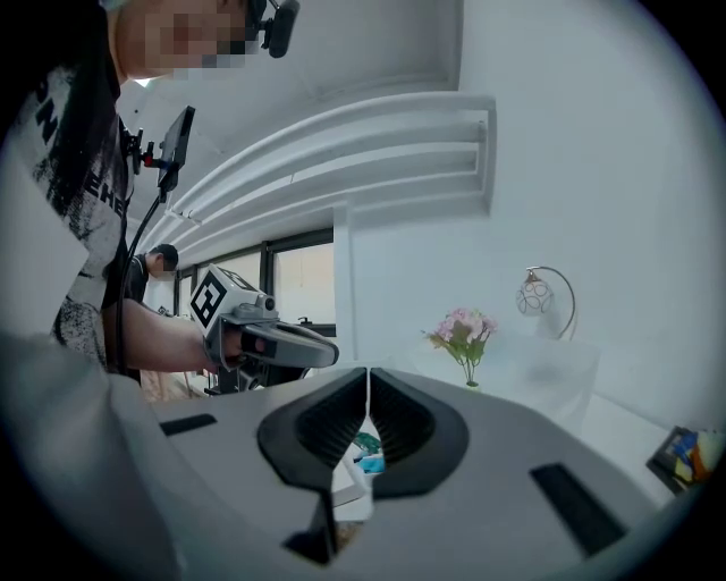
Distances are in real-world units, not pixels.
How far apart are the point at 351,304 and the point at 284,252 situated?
102.9 cm

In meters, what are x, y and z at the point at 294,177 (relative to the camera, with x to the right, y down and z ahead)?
(-0.535, -0.806, 1.099)

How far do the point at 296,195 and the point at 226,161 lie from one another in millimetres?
597

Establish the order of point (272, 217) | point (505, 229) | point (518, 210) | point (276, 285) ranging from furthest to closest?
point (276, 285) > point (272, 217) > point (505, 229) > point (518, 210)

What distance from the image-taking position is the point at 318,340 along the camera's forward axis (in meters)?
0.189

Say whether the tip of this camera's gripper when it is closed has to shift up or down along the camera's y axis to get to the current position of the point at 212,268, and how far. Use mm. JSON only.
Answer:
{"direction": "up", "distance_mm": 75}

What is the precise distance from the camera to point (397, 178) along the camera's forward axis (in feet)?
3.564

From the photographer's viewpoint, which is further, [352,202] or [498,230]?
[352,202]

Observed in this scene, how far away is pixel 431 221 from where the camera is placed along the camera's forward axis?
100.9cm

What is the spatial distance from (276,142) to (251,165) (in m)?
0.308

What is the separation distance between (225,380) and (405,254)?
1011mm

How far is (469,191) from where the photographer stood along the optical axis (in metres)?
0.959

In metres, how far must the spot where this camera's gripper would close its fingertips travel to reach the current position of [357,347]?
1.000

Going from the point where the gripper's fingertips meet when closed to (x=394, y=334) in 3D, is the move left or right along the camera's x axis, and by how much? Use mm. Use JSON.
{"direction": "right", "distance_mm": 175}

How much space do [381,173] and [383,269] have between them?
0.711 m

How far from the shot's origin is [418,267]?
3.303ft

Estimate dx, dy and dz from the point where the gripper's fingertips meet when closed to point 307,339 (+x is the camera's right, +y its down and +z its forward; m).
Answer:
(-0.058, 0.008, 0.075)

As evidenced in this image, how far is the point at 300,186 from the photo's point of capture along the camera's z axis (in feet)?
3.896

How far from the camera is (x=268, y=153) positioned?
2.621 feet

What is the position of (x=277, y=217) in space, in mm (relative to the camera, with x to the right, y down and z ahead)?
(-746, -575, 1290)

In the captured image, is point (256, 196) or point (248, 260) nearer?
point (256, 196)

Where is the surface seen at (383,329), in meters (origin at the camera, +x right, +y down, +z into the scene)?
(0.108, 0.267, 1.021)

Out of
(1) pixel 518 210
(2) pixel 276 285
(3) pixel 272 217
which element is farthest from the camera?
(2) pixel 276 285

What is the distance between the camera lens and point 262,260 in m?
1.595

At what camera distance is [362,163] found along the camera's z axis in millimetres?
1018

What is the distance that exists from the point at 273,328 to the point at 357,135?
109.8 centimetres
